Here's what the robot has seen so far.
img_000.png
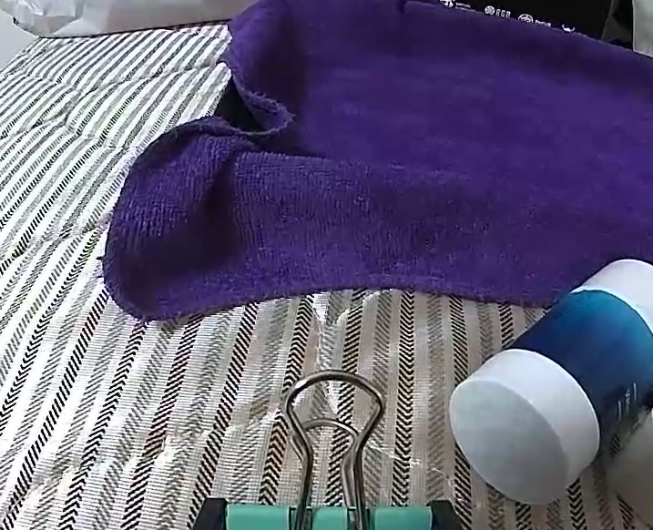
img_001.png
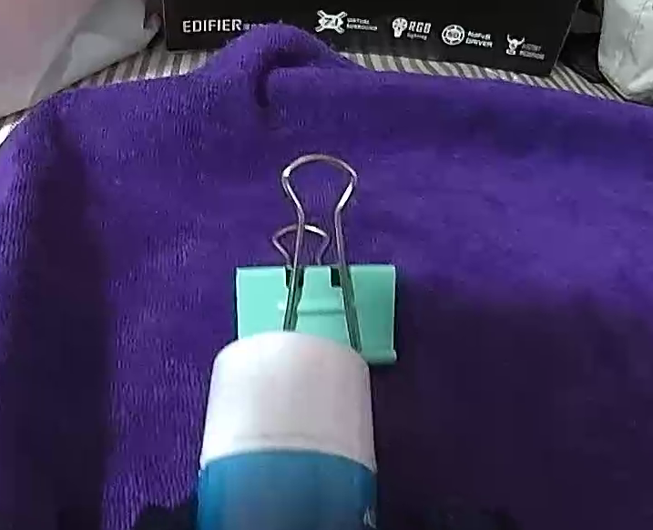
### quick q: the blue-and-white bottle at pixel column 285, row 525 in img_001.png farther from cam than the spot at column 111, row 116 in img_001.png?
no

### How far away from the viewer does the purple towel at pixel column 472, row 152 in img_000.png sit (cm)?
~23.8 cm

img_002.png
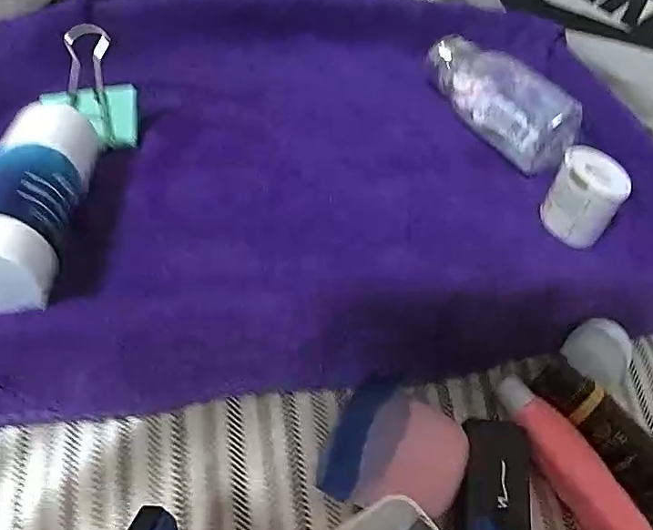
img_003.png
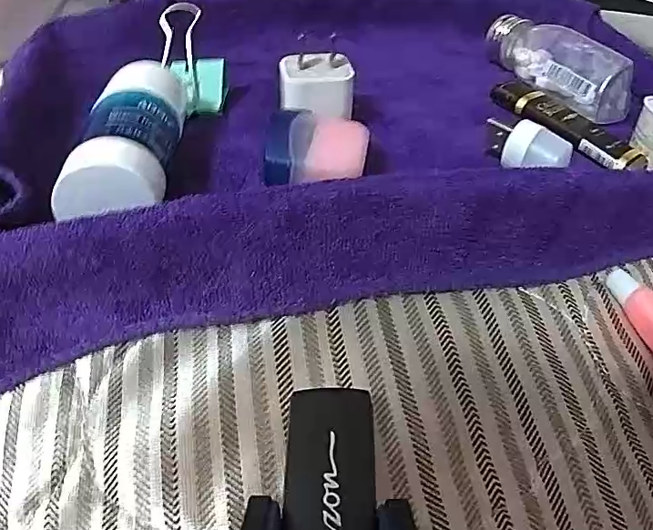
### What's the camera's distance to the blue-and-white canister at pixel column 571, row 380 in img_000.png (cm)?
~11.1 cm

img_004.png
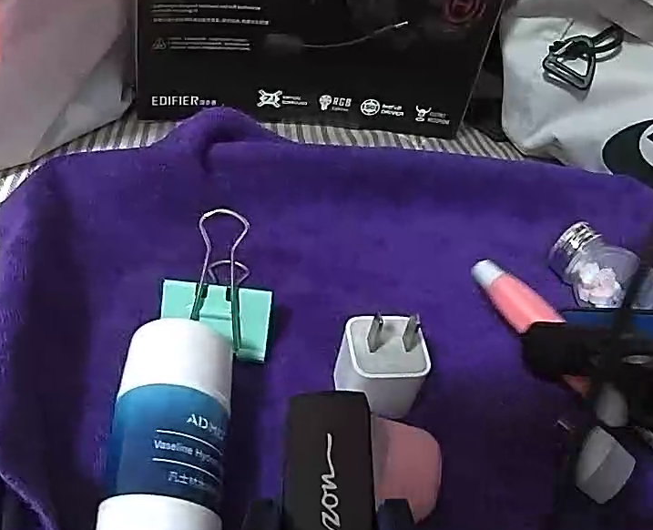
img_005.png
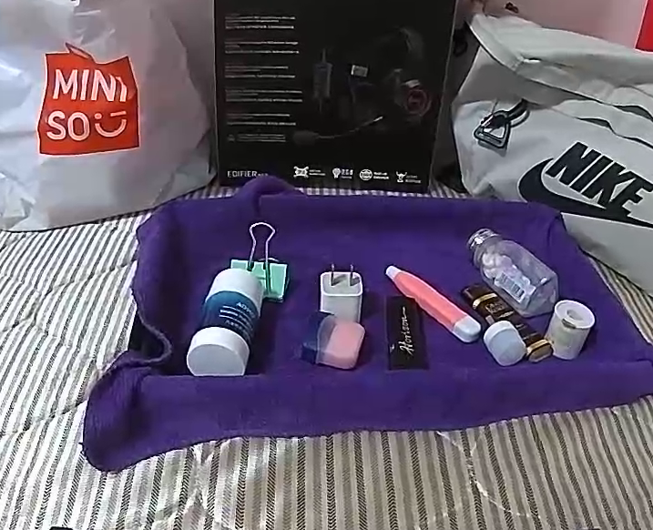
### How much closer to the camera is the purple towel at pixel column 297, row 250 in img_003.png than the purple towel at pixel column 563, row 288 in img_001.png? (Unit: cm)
2.4 cm

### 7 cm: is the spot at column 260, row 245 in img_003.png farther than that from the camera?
yes

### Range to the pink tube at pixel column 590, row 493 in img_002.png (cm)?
~13.8 cm

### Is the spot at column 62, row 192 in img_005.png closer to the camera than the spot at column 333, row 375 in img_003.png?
no

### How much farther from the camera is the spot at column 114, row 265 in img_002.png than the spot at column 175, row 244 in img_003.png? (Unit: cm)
3.6 cm

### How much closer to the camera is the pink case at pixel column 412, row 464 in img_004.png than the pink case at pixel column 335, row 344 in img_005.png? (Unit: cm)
17.5 cm

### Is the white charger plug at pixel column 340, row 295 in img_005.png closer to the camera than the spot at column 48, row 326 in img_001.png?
no

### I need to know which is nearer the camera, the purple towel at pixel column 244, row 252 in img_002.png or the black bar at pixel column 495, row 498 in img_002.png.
the black bar

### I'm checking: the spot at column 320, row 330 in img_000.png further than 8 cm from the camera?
yes

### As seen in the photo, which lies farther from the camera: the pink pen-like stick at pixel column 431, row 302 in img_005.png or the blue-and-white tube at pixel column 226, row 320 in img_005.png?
the pink pen-like stick

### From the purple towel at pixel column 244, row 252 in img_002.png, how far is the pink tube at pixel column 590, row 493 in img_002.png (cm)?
~13.4 cm

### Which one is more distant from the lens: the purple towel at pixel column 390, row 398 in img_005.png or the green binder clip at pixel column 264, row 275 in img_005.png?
the green binder clip

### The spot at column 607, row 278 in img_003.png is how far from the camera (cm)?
~18.1 cm

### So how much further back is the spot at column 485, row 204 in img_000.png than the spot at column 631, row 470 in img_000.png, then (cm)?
~4.0 cm

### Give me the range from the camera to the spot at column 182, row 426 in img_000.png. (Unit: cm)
~13.5 cm

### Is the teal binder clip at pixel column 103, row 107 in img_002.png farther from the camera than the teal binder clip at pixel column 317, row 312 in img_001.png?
yes

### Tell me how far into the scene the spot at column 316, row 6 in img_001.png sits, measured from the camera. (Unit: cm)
~25.3 cm

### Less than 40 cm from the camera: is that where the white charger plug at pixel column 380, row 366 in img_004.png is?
yes

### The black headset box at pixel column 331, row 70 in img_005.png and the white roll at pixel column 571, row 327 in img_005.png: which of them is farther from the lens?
the black headset box

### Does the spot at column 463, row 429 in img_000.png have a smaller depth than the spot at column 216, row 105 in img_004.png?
yes

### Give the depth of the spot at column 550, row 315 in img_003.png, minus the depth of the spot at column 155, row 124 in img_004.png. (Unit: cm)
-16.3 cm

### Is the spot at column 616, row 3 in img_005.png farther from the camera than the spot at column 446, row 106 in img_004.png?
yes

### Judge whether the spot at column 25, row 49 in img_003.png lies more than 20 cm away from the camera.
yes

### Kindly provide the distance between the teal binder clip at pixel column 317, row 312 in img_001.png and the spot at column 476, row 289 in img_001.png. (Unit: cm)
~5.7 cm

